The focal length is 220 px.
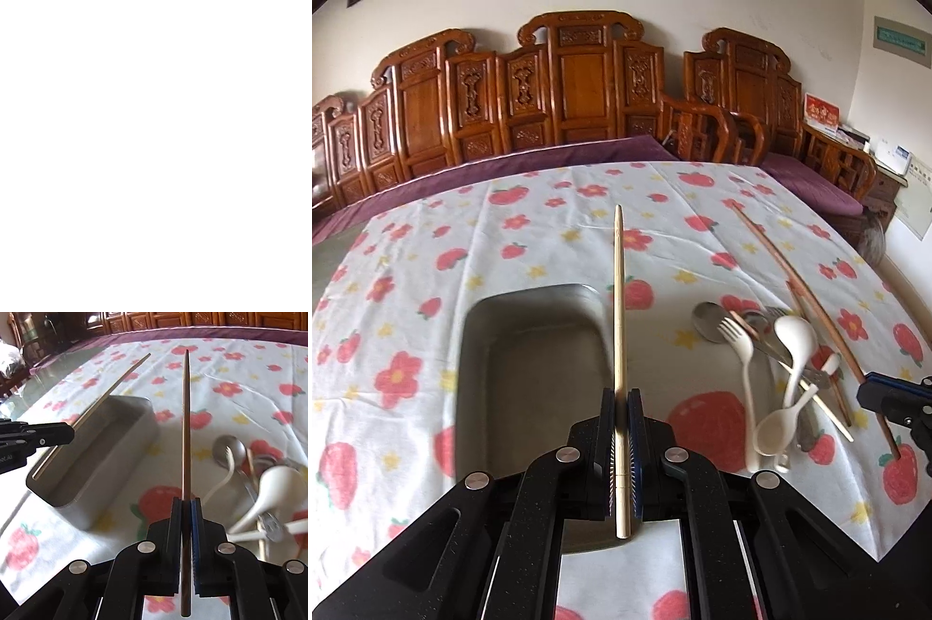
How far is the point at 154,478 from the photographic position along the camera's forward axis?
287 millimetres

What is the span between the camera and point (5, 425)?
0.182 metres

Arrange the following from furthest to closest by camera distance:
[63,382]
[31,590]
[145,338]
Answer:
[145,338] → [63,382] → [31,590]

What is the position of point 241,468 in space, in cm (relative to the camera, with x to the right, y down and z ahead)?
(10.7, 0.4, 25.7)

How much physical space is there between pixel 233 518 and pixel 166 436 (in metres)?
0.166

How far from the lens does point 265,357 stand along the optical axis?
1.449 feet

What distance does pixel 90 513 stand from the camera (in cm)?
24.9

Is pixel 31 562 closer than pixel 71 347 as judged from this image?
Yes

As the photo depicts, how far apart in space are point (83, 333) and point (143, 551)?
207.0 centimetres

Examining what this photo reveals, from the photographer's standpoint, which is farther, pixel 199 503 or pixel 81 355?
pixel 81 355

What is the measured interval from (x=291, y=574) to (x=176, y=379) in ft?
1.498

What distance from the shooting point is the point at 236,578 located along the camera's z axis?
0.062 metres

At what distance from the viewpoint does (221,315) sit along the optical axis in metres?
1.014

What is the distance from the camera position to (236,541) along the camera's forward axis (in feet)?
0.651

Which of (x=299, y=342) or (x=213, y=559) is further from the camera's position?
(x=299, y=342)

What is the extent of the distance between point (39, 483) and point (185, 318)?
131.2 centimetres

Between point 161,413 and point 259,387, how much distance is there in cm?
19.4

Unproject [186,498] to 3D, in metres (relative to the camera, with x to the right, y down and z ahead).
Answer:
(0.018, 0.018, 0.122)

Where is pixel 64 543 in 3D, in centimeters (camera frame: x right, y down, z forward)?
(-11.8, 10.0, 25.6)

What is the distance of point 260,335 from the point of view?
0.817 metres

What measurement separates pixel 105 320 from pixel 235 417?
5.391 feet

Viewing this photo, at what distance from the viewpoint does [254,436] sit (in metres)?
0.287

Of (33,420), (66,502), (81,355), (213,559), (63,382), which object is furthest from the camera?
(81,355)
